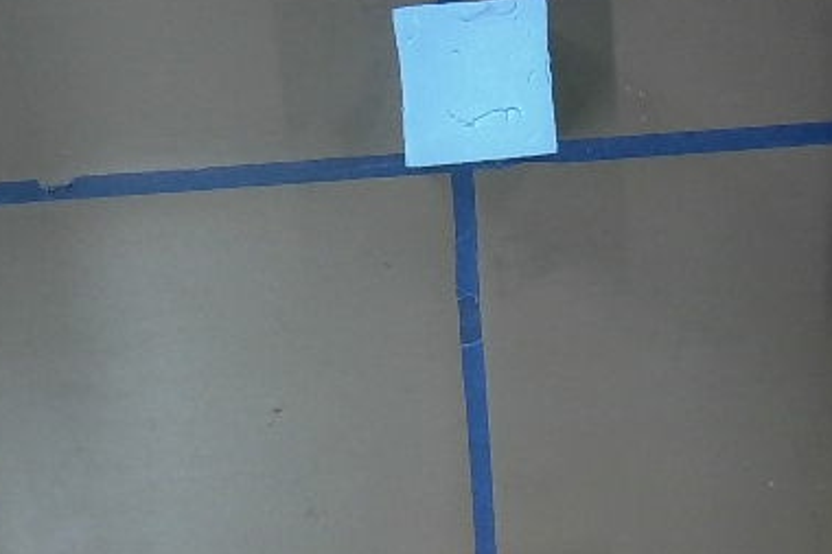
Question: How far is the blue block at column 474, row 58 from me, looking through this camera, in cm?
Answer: 39.0 cm

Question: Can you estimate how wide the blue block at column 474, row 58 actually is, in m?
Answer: 0.057 m

